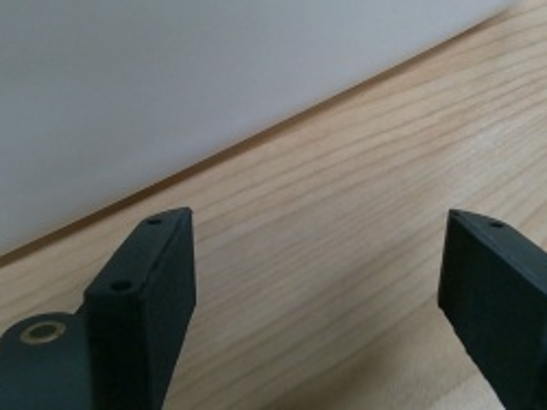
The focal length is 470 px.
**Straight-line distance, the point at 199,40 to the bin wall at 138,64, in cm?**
1.3

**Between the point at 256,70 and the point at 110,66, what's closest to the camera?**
point at 110,66

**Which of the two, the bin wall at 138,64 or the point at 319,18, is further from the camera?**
point at 319,18

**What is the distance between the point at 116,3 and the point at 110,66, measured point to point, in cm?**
1.2

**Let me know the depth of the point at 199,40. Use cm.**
9.2

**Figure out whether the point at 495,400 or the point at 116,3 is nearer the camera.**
point at 116,3

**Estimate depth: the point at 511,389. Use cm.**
7.7

